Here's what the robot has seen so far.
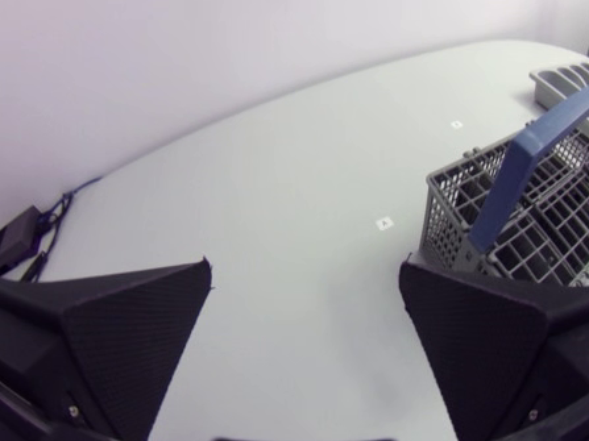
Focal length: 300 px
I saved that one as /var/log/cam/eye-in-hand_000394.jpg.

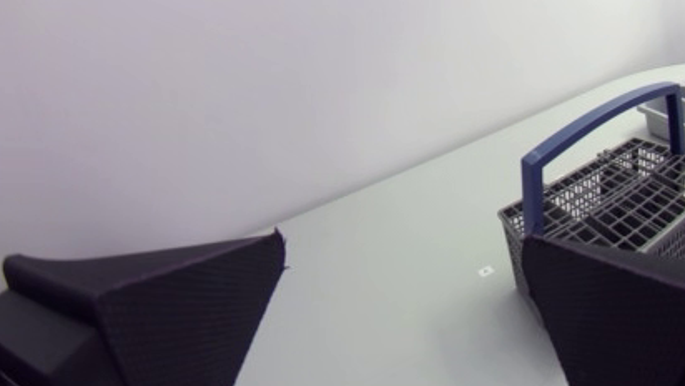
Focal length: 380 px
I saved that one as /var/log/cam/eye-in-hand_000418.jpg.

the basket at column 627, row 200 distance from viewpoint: 11.2 inches
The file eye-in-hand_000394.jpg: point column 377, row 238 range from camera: 13.4 inches
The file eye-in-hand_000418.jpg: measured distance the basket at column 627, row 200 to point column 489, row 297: 8.0 inches
